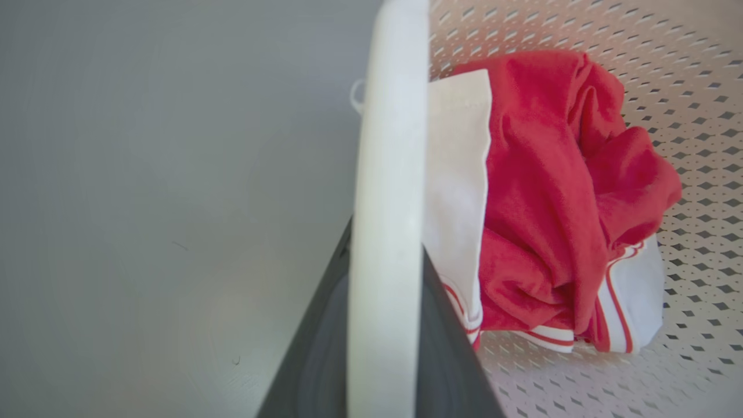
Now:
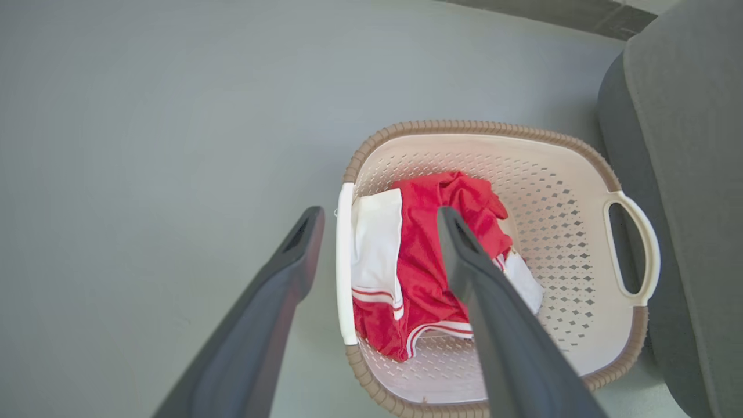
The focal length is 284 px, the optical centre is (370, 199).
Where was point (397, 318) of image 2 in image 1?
moved
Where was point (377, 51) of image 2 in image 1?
out of view
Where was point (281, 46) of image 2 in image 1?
out of view
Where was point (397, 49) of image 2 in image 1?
out of view
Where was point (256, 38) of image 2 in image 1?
out of view
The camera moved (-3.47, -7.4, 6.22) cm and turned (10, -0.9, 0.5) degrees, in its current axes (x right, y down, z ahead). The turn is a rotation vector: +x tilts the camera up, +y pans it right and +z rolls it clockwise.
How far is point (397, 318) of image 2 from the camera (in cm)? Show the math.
Same point in image 1: it moved, so can't triangulate
Estimated depth ≈ 25.0 cm
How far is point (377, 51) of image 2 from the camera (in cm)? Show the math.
Same point in image 1: out of view, so can't triangulate
Estimated depth ≈ 40.8 cm
